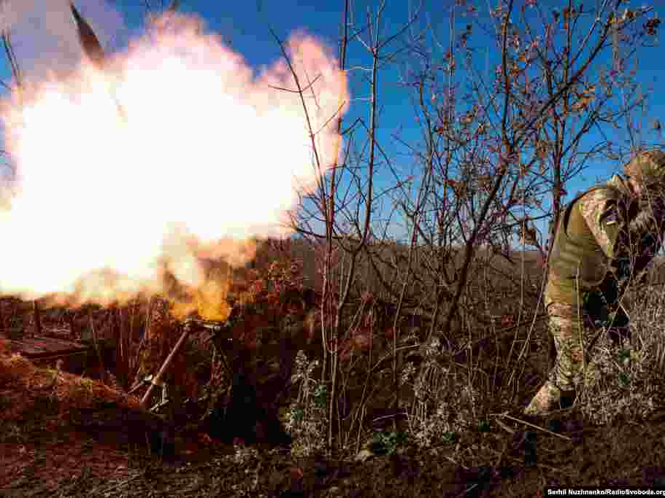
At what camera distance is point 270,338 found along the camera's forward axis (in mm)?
6395

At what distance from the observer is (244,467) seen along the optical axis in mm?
2224

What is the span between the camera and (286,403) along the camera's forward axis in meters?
5.86

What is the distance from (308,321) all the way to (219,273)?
4.68ft

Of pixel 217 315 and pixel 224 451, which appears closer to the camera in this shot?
pixel 224 451

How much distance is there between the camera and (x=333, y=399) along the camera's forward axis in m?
2.50

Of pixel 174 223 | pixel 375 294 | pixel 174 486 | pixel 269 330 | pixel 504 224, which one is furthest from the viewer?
pixel 269 330

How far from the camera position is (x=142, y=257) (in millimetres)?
5531

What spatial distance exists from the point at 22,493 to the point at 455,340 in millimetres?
3186

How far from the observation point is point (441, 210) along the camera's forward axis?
3.24 m

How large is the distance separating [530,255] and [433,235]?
5.23 ft

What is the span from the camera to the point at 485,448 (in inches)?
80.0

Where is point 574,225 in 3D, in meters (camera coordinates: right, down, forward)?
(1.70, -0.16, 3.22)

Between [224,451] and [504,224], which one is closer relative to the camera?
[504,224]

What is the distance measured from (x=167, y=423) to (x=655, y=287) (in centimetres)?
390

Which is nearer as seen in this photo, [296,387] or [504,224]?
[504,224]

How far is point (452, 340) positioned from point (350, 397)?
1443 millimetres

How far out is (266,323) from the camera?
21.3 ft

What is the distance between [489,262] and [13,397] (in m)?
3.81

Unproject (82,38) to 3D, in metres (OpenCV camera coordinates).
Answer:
(-2.49, -2.11, 4.52)

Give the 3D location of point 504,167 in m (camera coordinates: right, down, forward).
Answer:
(0.90, -0.43, 2.40)

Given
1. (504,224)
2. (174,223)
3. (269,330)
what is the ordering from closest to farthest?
(504,224), (174,223), (269,330)

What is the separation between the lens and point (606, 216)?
2929 millimetres
